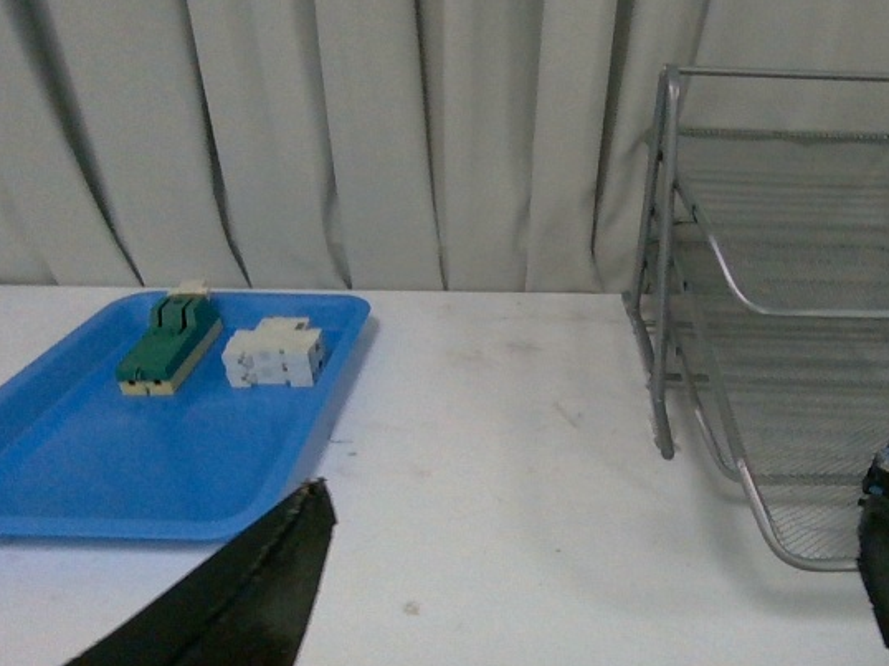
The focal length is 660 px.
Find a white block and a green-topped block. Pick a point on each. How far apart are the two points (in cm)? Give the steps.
White block: pixel (275, 352), depth ≈ 56.4 cm
Green-topped block: pixel (167, 349), depth ≈ 57.6 cm
Difference across the image ≈ 10.0 cm
Depth difference = 57.6 − 56.4 = 1.2 cm
Distance = √(difference across the image² + depth difference²) = √(10.0² + 1.2²) = 10.1 cm
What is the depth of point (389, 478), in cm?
48.7
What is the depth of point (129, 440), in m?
0.52
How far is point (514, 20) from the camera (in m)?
0.59
